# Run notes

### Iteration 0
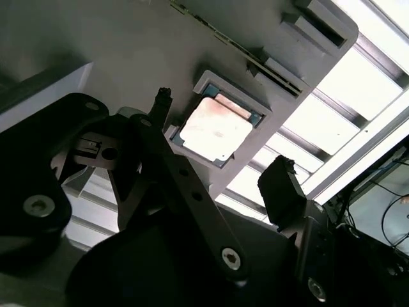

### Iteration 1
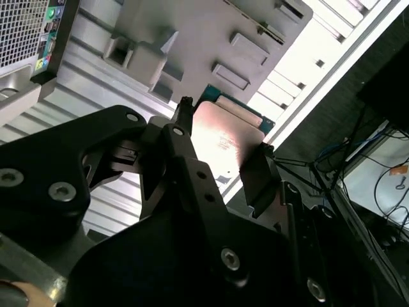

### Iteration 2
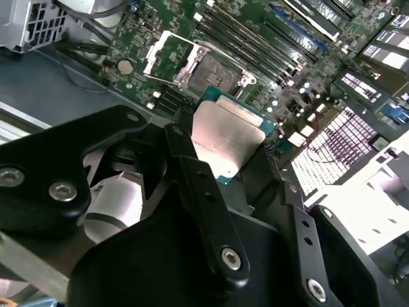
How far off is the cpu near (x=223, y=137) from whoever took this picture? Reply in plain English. I'd say 14.3 centimetres.
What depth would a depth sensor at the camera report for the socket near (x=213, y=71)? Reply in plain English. About 35.1 centimetres from the camera.
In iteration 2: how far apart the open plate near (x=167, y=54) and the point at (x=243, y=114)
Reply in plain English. Around 24.5 centimetres.
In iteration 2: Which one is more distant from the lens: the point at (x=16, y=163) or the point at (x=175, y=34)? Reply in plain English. I'd go with the point at (x=175, y=34).
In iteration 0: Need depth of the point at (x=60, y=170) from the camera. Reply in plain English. Somewhere near 8.4 centimetres.
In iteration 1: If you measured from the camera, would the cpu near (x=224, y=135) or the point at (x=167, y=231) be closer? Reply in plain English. The point at (x=167, y=231) is closer to the camera.
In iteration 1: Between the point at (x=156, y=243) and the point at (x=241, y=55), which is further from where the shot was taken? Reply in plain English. That would be the point at (x=241, y=55).
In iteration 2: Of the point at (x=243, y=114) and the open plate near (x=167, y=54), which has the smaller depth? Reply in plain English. The point at (x=243, y=114).
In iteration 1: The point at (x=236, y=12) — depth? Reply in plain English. It's about 32.7 centimetres away.
